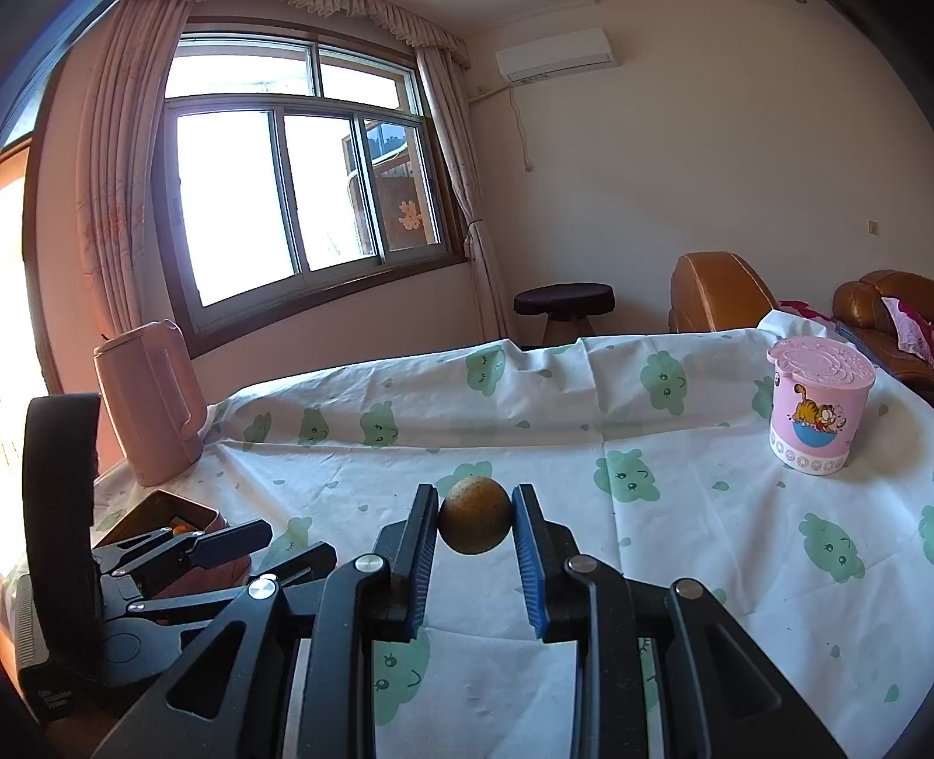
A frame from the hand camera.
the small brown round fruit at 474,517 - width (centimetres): 2
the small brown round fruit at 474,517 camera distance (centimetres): 11
